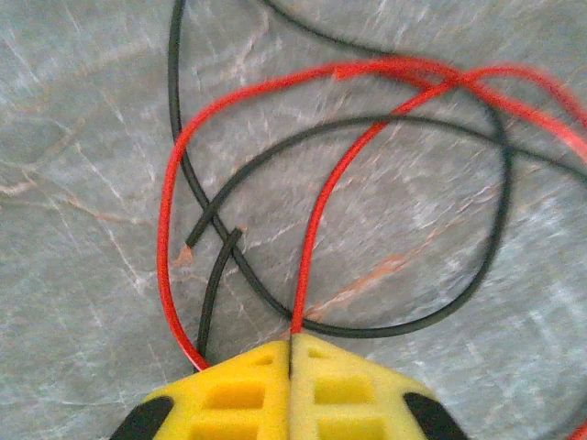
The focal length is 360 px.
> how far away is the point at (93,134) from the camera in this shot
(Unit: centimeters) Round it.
12
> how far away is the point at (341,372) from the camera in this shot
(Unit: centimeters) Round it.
7
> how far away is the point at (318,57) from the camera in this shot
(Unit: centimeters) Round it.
13
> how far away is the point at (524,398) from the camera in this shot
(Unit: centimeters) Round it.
13
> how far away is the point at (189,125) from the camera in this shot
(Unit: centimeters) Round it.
12
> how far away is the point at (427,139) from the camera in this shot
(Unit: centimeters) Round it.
13
